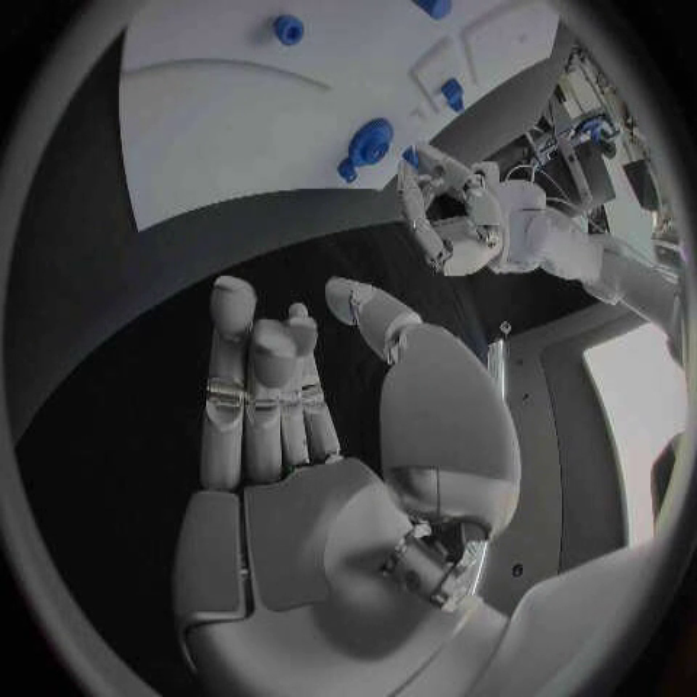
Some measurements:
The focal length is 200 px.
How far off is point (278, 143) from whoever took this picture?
Around 12.8 centimetres
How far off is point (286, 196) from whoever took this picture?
Around 21.9 centimetres
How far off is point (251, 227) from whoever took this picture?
Around 22.6 centimetres
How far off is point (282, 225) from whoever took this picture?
Around 27.4 centimetres
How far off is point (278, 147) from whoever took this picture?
Around 13.2 centimetres
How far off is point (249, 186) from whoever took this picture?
Around 15.3 centimetres
